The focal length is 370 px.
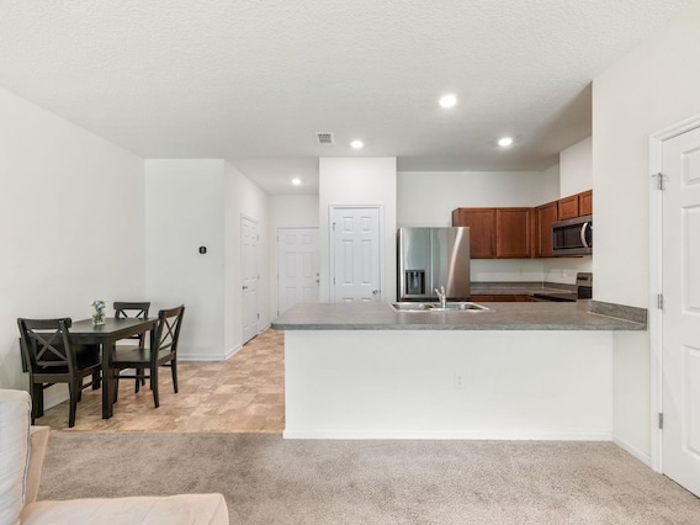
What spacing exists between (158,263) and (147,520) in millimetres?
4411

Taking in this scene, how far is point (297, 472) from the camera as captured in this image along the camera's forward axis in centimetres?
227

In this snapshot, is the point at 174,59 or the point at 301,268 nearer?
the point at 174,59

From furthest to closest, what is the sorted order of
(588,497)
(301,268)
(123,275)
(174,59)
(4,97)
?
1. (301,268)
2. (123,275)
3. (4,97)
4. (174,59)
5. (588,497)

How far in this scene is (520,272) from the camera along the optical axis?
5558 millimetres

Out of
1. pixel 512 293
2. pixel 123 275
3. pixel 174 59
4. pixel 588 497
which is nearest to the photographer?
pixel 588 497

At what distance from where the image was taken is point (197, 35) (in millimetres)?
2207

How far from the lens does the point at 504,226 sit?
5.19m

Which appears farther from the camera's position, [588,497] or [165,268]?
[165,268]

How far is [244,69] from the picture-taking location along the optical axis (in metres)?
2.60

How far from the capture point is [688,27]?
2016 mm

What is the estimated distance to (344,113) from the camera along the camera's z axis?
339 centimetres

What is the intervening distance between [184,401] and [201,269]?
75.0 inches

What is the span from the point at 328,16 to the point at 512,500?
9.22 ft

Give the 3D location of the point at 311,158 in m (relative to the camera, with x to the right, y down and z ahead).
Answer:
(-0.51, -1.36, 4.85)

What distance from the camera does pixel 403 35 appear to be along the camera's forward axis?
2233 millimetres

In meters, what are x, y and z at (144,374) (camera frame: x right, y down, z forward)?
(-2.30, 1.25, 4.15)

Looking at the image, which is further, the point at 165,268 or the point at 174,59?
the point at 165,268

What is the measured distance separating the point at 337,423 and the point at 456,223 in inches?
139

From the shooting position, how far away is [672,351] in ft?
7.09

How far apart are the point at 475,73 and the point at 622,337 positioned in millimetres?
2109

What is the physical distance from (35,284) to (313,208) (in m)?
4.78

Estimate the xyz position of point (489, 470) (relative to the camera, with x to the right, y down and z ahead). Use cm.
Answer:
(86, 127, 229)
